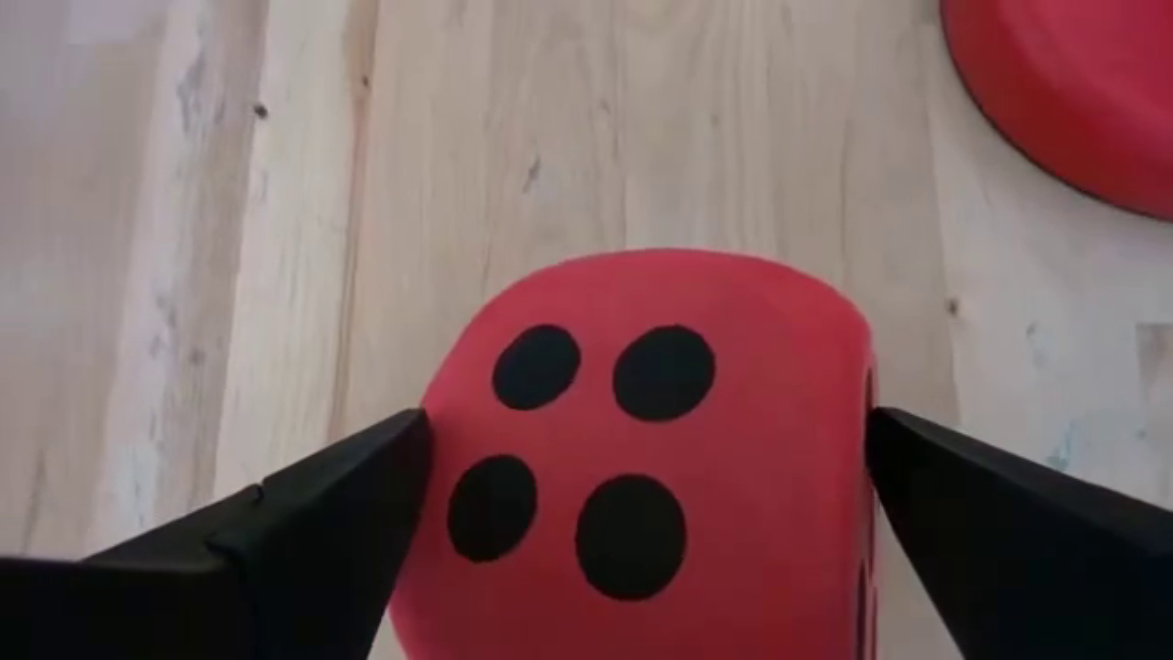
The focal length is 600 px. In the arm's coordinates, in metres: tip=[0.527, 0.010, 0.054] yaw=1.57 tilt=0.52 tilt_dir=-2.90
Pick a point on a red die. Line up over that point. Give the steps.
Red die: at (646, 525)
Spot straight below the gripper: (653, 434)
Gap right in the image: about 0.000 m
Gap up in the image: about -0.013 m
Image right, in the arm's axes = (cos(yaw), sin(yaw)) = (cos(1.57), sin(1.57)) = (0.001, 1.000)
Image up, in the arm's axes = (-sin(yaw), cos(yaw)) = (-1.000, 0.001)
Move = gap right * image right + gap up * image up = 0.000 * (0.001, 1.000) + (-0.013) * (-1.000, 0.001) = (0.013, 0.000) m
Goal = tip + move = (0.527, 0.010) + (0.013, 0.000) = (0.540, 0.010) m
Length of the move = sqrt(0.013^2 + 0.000^2) = 0.013 m
Lined up already (within 0.02 m)? 0.013 < 0.02, so yes
